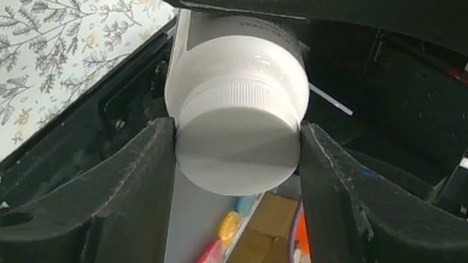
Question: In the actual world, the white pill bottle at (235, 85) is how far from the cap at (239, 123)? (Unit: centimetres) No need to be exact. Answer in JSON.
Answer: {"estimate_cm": 1}

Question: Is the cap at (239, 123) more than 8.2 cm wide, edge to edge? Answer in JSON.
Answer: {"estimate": false}

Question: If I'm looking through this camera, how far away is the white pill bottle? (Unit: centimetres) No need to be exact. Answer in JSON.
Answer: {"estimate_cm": 14}

